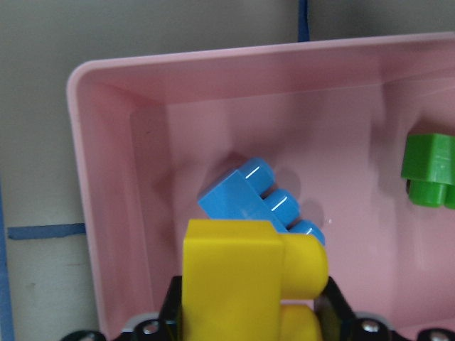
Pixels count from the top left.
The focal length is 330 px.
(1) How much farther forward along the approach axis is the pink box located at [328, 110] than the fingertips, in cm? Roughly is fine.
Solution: 13cm ahead.
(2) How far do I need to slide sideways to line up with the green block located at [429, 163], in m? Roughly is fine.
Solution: Roughly 0.15m to the right for the green block located at [429, 163].
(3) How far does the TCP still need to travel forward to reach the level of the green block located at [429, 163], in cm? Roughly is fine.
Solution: The green block located at [429, 163] is 11cm ahead.
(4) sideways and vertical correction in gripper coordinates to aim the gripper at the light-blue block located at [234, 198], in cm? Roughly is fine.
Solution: In gripper coordinates, pointing the fingers straight at the light-blue block located at [234, 198] calls for a shift of 1cm to the left and 3cm up.
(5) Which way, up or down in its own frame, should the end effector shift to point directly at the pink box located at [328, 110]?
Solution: For pointing at the pink box located at [328, 110], the required vertical shift in gripper coordinates is up.
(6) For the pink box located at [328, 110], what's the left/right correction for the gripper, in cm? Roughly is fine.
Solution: Best guess: 7cm to the right.
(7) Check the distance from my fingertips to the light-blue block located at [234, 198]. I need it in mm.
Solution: 91mm in a straight line.
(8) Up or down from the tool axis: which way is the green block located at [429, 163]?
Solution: To aim directly at the green block located at [429, 163], the end effector must shift, in its own frame, up.
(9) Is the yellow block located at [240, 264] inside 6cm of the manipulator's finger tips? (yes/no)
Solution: Yes.
